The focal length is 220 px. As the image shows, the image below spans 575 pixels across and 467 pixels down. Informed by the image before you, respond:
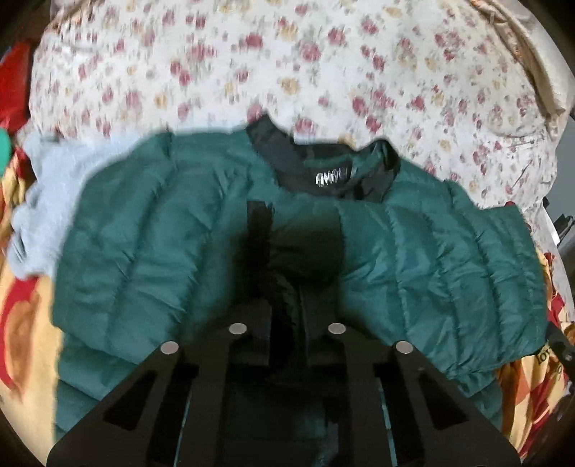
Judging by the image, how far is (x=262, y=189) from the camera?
6.92 inches

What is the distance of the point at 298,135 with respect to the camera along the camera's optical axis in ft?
0.84

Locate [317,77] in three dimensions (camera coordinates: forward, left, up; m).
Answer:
(0.231, -0.043, 0.203)

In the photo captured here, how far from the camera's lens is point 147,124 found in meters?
0.24

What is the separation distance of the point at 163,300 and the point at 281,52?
302 millimetres

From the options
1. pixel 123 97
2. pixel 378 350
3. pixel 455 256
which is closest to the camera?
pixel 378 350

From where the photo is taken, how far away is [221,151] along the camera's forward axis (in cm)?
19.7

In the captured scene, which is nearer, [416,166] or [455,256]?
[455,256]

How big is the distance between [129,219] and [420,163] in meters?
0.36

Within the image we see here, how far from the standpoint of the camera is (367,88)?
0.24m

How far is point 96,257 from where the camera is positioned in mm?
125

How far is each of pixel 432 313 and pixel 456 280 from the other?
5.0 cm

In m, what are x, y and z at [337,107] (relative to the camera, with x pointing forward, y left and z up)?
(0.246, -0.068, 0.165)

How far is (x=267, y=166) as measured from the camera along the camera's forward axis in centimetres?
20.4

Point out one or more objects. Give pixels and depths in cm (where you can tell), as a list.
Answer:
- green puffer jacket (144, 252): 13.2 cm
- pale blue garment (47, 187)
- floral quilt (252, 54): 21.4 cm

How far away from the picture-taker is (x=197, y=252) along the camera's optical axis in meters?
0.14

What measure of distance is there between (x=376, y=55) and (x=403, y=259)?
0.917 feet

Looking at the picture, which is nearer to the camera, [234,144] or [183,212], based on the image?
[183,212]
